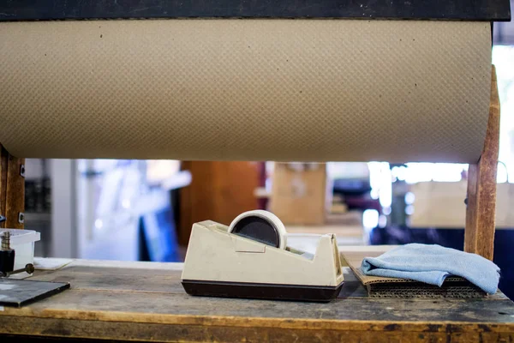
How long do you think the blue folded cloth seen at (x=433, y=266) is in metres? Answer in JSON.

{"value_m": 0.22}

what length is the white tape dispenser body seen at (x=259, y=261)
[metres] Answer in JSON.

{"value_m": 0.24}

